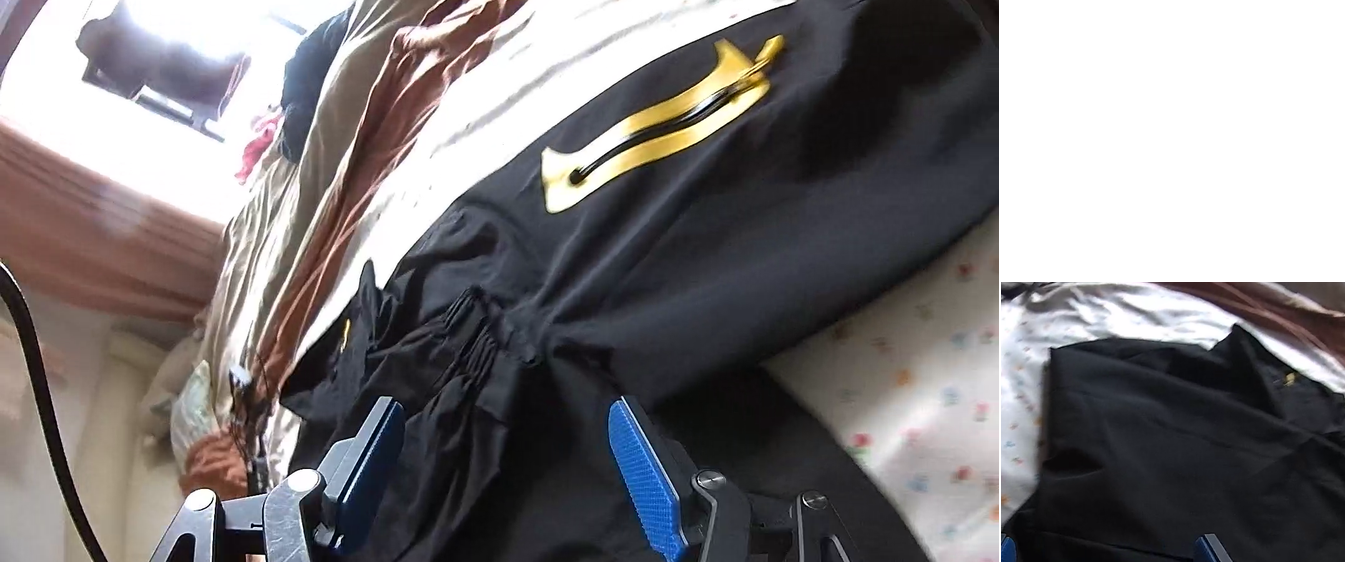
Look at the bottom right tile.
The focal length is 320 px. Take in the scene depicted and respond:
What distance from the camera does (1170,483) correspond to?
0.239 meters

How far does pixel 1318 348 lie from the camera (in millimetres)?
574

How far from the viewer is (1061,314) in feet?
1.211

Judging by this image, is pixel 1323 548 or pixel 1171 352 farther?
pixel 1171 352

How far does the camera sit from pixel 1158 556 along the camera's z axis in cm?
19.8

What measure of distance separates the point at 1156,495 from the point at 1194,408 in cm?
11.5

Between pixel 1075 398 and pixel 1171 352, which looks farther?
pixel 1171 352

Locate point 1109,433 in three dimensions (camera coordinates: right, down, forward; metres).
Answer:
(-0.048, 0.009, 0.238)

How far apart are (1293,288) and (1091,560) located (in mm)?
746

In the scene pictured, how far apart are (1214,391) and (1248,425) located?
2.16 inches

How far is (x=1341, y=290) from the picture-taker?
2.493 feet

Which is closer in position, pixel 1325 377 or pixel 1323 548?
pixel 1323 548

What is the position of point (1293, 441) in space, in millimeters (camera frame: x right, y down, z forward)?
(135, 19, 335)

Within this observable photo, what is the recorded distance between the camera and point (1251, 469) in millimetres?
289

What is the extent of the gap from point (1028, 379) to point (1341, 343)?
679 millimetres

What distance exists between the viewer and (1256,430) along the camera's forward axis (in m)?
0.324

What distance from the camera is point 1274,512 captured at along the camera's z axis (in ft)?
0.882

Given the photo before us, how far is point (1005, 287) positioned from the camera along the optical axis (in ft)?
1.156

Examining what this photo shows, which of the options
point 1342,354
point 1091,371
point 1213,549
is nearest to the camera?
point 1213,549

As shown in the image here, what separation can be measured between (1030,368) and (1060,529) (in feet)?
0.604

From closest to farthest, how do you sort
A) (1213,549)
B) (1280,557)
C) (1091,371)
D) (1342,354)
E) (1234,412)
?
(1213,549)
(1280,557)
(1091,371)
(1234,412)
(1342,354)

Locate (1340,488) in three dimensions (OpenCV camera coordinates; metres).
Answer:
(0.202, 0.070, 0.330)

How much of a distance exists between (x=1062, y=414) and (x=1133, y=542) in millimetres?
116
